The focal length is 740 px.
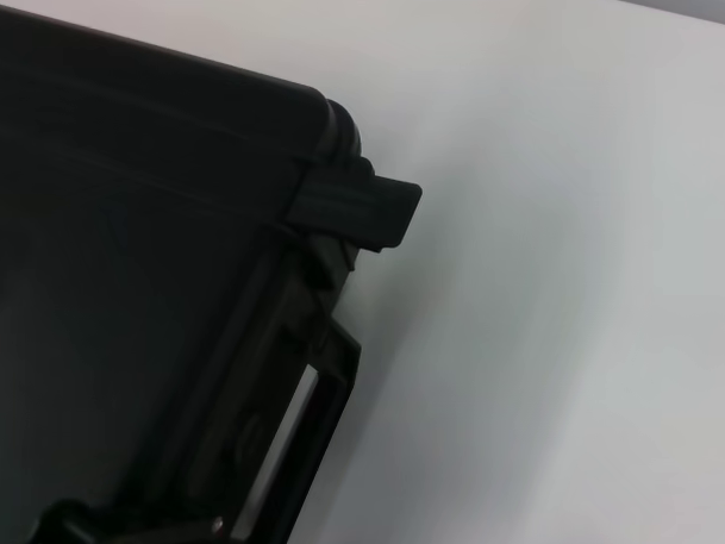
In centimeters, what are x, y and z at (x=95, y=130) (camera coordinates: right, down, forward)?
(-10.7, -5.7, 29.6)

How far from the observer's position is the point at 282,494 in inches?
13.09

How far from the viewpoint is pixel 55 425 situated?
25.8cm

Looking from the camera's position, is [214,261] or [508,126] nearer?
[214,261]

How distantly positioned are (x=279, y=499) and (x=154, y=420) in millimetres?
97

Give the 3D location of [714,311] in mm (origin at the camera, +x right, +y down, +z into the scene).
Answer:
(169, 19, 365)

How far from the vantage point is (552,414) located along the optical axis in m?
0.357

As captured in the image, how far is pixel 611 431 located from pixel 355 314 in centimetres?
13.3

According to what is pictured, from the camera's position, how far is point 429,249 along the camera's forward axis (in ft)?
1.254

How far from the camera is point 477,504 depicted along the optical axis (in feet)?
1.143

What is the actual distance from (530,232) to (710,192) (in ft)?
0.299

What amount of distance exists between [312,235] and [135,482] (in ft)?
0.357

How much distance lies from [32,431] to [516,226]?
0.244m

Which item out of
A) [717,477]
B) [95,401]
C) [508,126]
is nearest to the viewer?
[95,401]

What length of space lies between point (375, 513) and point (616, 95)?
0.248 m

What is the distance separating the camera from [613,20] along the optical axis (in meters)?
0.410

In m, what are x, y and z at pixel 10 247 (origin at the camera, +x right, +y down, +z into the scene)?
(-0.136, -0.010, 0.283)

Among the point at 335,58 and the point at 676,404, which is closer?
the point at 676,404

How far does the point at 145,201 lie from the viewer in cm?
28.3

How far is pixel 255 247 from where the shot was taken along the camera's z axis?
275 mm

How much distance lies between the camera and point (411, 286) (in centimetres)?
37.8

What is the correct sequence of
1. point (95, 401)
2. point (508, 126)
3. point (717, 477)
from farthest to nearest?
point (508, 126) > point (717, 477) > point (95, 401)
